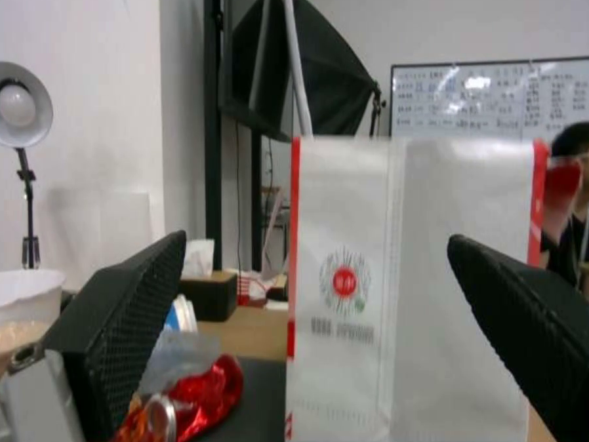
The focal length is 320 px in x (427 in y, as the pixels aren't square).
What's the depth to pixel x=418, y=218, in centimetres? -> 24.8 cm
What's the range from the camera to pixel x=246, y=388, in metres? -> 0.510 m
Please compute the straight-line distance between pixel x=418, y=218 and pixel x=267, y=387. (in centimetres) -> 36.6 cm
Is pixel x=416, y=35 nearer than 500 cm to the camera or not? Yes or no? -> yes
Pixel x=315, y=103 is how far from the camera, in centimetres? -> 131.5 cm
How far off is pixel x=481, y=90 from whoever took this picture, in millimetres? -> 2361 mm
